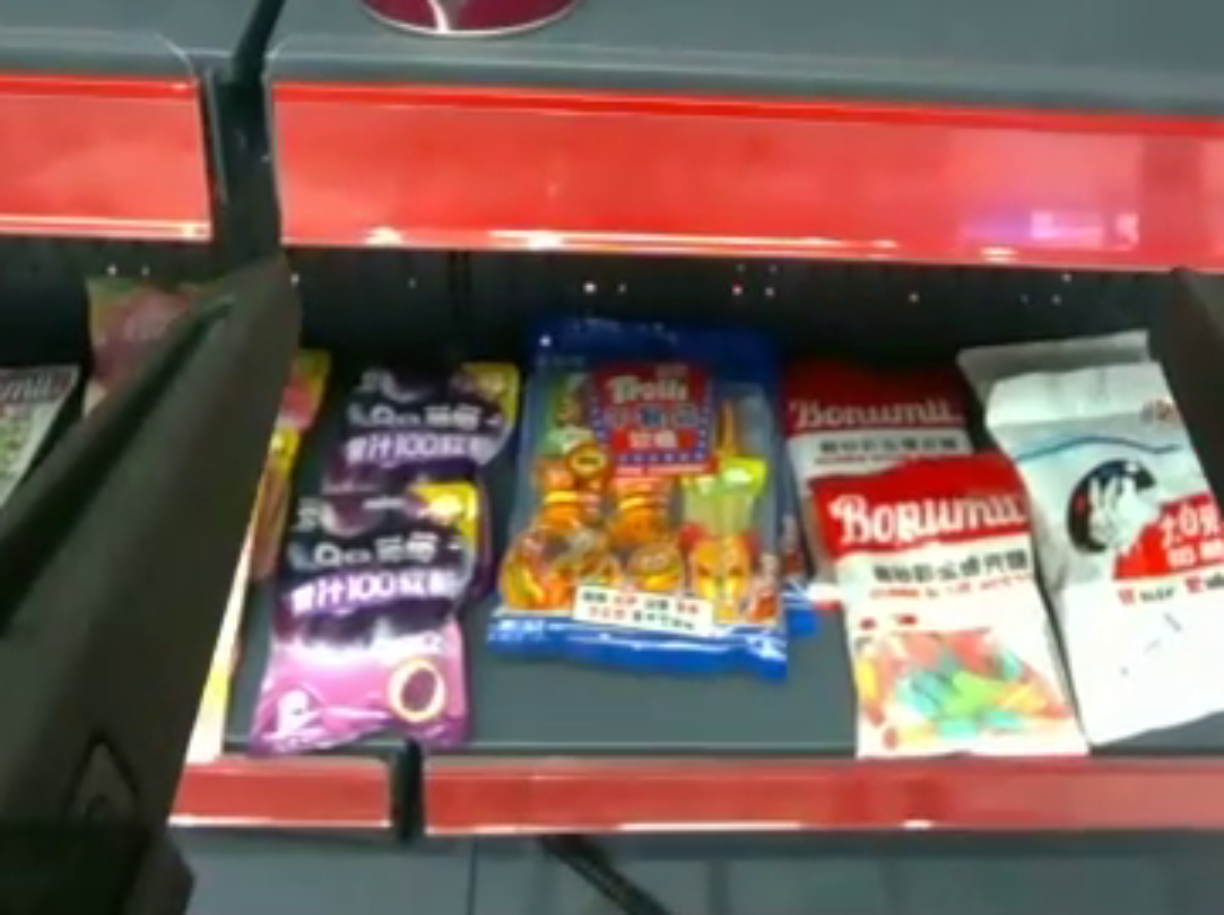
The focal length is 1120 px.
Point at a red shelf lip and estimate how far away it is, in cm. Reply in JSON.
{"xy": [483, 167], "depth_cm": 27.3}
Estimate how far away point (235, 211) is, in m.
0.29
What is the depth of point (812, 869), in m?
0.90
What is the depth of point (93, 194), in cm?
27.8
